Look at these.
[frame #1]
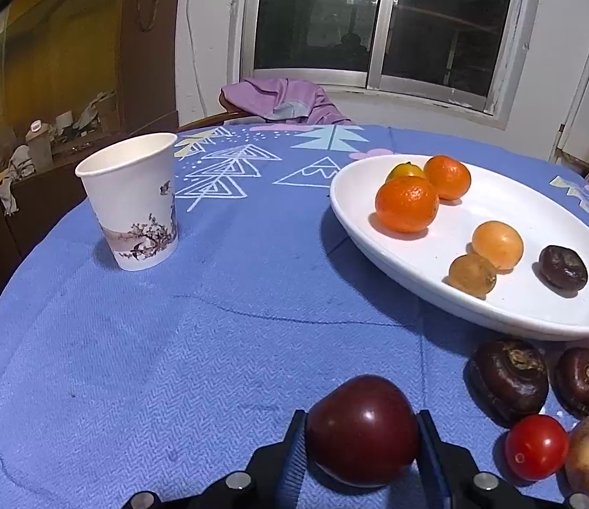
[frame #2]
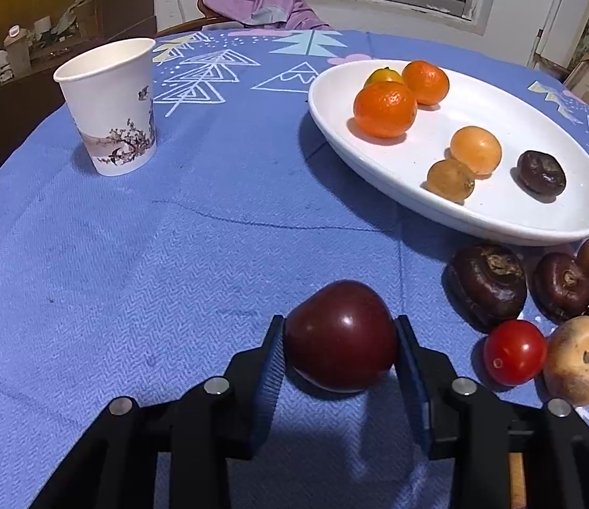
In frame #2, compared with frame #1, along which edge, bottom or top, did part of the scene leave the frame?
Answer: Top
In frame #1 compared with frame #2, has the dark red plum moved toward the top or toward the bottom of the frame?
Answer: Toward the bottom
